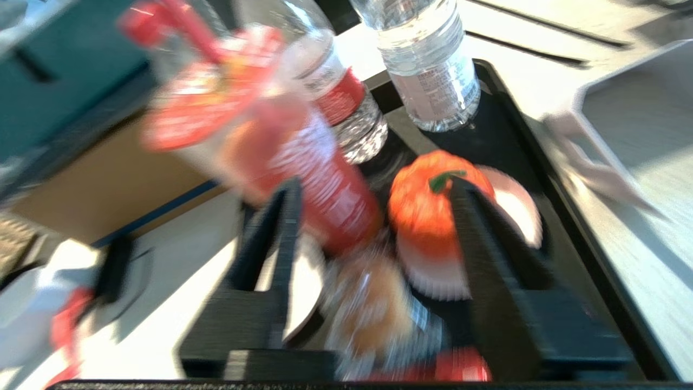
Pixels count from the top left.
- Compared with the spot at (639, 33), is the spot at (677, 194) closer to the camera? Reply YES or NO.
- YES
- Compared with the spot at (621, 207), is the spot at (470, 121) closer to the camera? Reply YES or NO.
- NO
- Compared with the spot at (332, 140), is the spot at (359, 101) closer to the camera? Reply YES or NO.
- NO
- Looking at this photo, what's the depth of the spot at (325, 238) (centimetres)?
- 27.5cm
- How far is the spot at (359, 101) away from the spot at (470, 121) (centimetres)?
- 10.7cm
